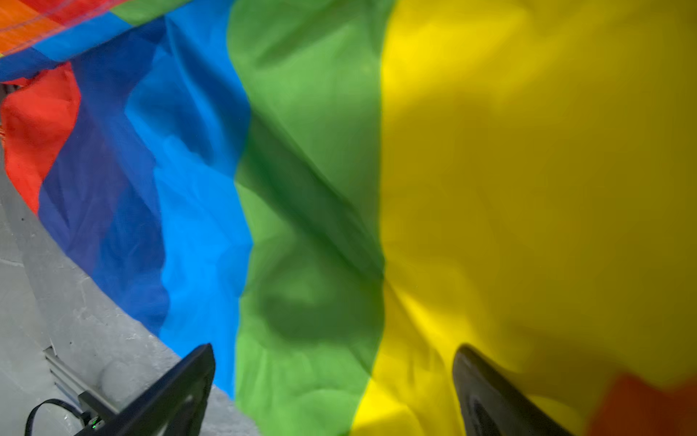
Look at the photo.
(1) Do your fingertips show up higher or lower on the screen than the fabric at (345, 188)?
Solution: lower
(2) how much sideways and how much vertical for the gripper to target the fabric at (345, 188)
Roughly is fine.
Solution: right 0 inches, up 2 inches
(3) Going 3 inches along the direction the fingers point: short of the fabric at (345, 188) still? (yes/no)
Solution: no
